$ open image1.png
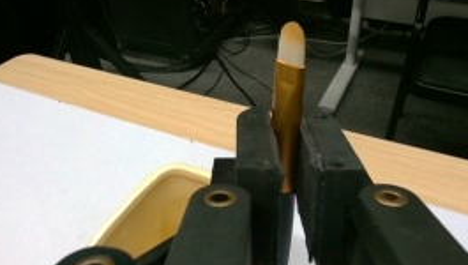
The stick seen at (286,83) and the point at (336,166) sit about 0.027m from each other.
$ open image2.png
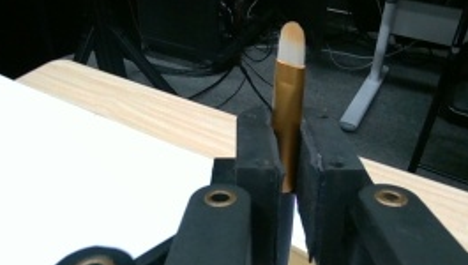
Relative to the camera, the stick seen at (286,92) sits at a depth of 0.094m.
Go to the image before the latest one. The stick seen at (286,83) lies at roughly 0.094m from the camera.
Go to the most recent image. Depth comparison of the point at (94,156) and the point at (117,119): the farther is the point at (117,119).
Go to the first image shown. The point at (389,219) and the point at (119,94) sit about 0.516m from each other.
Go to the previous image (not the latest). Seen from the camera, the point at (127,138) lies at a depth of 0.436m.
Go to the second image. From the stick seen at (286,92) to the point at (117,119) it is 0.454m.
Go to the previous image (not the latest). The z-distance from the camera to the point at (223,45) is 1.962m.
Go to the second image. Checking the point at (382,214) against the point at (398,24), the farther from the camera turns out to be the point at (398,24).
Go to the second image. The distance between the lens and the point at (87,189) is 0.395m.
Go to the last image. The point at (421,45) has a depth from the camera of 1.855m.
